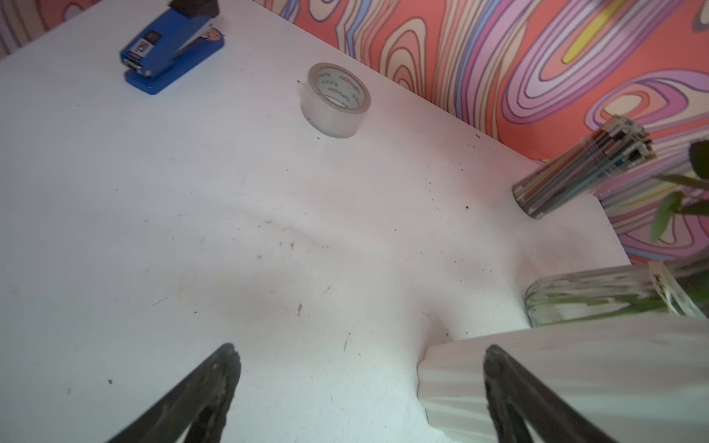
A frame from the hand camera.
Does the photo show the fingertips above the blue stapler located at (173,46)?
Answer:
No.
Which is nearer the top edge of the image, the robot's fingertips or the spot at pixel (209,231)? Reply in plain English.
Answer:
The spot at pixel (209,231) is closer to the top edge than the robot's fingertips.
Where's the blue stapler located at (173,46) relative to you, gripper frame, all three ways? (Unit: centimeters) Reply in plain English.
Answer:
Go 20.7 centimeters to the left, 12.4 centimeters up and 27.0 centimeters forward.
